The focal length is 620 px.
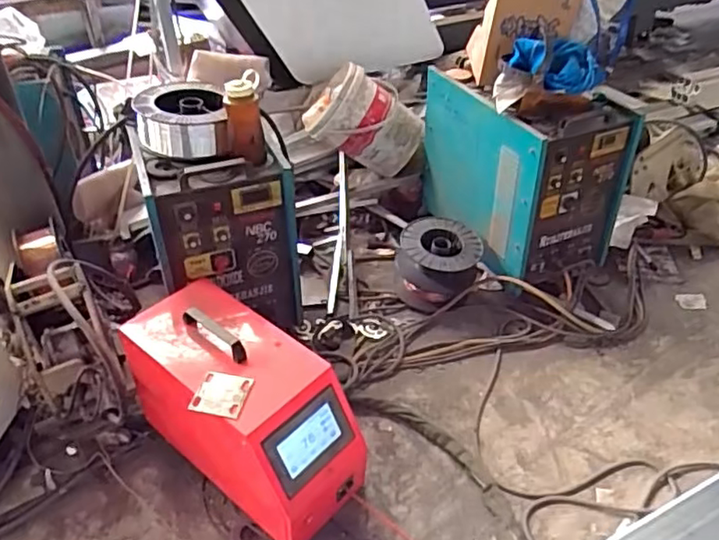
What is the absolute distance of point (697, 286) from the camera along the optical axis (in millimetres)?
2111

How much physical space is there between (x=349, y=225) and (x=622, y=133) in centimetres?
103.9

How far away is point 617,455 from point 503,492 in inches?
13.05

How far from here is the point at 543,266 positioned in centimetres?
196.1

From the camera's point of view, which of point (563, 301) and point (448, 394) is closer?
point (448, 394)

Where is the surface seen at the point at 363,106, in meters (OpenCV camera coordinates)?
(0.015, -0.572, 2.167)

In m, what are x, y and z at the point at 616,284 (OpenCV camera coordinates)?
(0.877, 0.049, 2.113)

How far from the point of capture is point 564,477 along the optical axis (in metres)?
1.541

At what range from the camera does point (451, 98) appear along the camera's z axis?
202.1 cm

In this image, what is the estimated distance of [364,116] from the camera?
2.169 meters

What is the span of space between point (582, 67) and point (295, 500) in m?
1.286

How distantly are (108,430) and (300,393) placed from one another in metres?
0.577

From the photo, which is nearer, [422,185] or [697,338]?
[697,338]

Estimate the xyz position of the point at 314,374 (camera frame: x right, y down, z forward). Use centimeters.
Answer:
(-9.9, 23.2, 137.1)

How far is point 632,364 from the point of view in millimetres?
1855

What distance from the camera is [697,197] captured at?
7.721 ft

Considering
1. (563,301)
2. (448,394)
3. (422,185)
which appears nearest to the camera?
(448,394)

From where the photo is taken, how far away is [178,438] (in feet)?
5.096

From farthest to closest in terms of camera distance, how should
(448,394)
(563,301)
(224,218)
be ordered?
(563,301) → (448,394) → (224,218)

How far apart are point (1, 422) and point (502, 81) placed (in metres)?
1.613

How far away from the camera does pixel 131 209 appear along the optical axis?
2188mm

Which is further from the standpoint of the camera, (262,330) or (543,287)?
(543,287)

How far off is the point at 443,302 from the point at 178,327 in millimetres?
872
